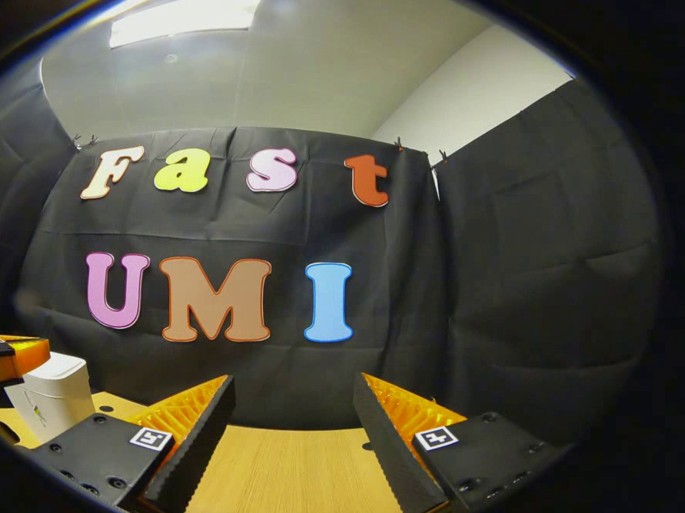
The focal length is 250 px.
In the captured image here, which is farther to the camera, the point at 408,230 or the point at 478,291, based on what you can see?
the point at 408,230

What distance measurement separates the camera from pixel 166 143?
0.880 metres

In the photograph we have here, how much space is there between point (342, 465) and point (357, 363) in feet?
1.244

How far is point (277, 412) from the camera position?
0.646 metres

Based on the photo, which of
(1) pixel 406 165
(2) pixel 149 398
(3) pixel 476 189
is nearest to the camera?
(2) pixel 149 398

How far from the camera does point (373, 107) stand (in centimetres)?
233.0

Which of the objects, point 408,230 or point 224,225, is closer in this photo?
point 224,225

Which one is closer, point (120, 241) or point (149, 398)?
point (149, 398)

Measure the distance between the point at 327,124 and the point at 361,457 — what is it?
123.83 inches

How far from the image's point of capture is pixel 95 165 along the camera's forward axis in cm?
70.7

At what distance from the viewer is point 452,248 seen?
1.020m

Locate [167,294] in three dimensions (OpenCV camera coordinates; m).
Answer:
(-0.557, 0.126, 0.662)

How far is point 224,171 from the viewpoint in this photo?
2.898 feet

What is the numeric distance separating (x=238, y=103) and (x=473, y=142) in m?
2.216

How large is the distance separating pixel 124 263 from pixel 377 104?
278.9cm

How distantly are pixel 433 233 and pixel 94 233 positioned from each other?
1373mm

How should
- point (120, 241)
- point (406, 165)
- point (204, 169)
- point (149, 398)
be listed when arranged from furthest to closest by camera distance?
1. point (406, 165)
2. point (204, 169)
3. point (120, 241)
4. point (149, 398)

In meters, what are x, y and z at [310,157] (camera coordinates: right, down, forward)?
(-0.112, -0.487, 1.006)

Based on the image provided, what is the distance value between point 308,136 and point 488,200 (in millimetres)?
846

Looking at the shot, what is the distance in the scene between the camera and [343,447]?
0.532 meters

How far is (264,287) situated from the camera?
0.758 meters

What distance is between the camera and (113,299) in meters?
0.597

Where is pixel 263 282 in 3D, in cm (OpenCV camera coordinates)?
(-24.5, 9.1, 75.8)
